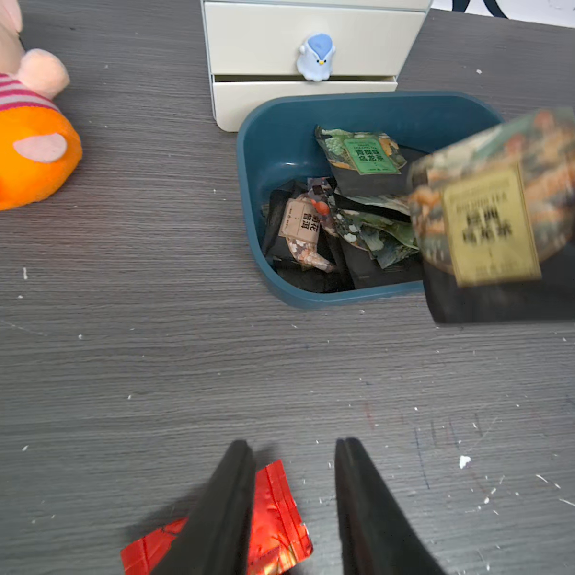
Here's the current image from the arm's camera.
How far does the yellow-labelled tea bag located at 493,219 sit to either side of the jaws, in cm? Right by 9.6 cm.
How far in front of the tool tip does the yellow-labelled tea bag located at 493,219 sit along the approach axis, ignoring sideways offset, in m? 0.083 m.
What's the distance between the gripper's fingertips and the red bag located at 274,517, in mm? 140 mm.
